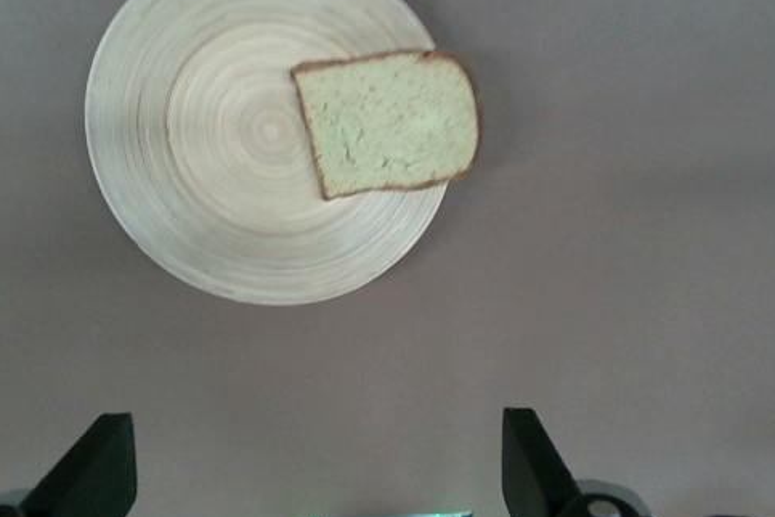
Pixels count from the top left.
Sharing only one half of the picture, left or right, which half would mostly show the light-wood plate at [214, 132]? Left.
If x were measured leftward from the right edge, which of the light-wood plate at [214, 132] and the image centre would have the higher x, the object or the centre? The object.
